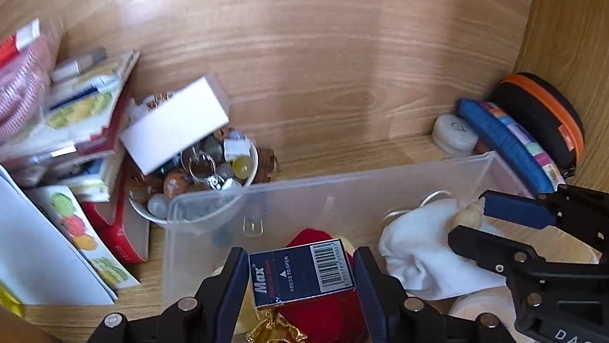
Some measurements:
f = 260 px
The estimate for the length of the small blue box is 4.5 cm.
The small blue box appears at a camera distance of 11.6 cm.
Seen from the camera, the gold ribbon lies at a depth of 11.5 cm.
